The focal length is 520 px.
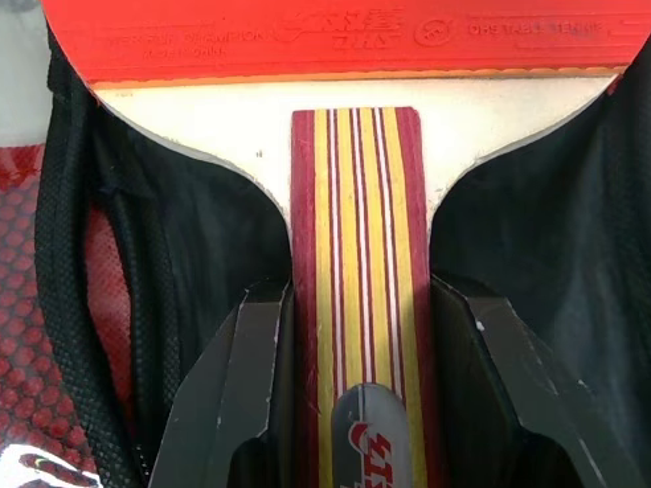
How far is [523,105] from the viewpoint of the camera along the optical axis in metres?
0.105

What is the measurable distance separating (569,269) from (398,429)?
0.065m

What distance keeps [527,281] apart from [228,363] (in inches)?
3.08

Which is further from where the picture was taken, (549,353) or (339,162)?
(339,162)

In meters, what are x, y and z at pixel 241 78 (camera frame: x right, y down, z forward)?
(-0.017, -0.033, 0.103)

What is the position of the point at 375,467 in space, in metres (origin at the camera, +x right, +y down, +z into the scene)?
(0.007, 0.033, 0.078)

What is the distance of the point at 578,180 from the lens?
0.124 metres

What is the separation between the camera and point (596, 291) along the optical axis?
120 mm

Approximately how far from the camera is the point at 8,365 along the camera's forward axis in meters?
0.106

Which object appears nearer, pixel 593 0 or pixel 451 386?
pixel 451 386

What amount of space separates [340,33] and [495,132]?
36 millimetres

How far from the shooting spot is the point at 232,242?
0.387ft

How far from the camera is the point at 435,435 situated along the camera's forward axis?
0.080 metres

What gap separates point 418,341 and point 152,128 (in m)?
0.066

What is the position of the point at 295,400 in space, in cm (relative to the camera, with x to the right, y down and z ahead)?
(-0.5, 2.4, 8.0)

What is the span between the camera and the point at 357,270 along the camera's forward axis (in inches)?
3.37

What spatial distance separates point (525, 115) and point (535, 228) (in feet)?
0.095

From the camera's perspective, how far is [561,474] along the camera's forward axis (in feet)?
0.192

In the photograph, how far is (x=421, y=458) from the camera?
0.079 m

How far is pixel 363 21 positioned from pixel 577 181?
0.204 ft
